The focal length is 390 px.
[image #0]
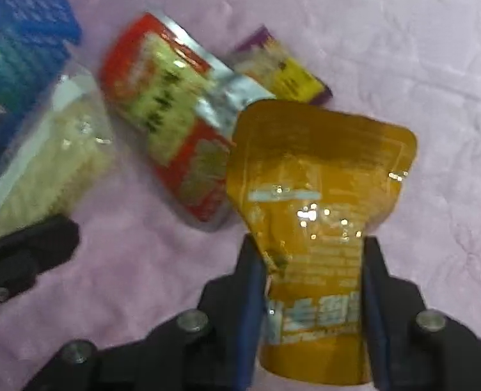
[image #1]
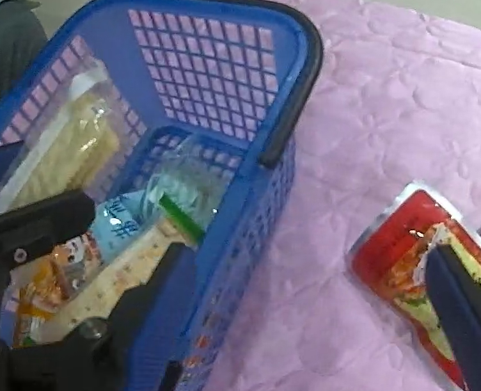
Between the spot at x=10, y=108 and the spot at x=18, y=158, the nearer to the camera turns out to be the spot at x=18, y=158.
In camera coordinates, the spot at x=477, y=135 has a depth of 260 mm.
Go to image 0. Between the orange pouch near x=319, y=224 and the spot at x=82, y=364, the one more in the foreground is the spot at x=82, y=364.
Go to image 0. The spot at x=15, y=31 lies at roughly 213 mm from the camera.
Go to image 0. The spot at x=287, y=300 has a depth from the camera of 102 mm.
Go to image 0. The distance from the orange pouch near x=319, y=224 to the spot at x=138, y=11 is 284 mm.
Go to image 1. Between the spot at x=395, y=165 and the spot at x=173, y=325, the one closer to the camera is the spot at x=173, y=325.
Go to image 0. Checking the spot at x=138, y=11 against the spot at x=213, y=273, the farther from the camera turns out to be the spot at x=138, y=11.
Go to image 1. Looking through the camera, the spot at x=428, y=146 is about 267 mm away.
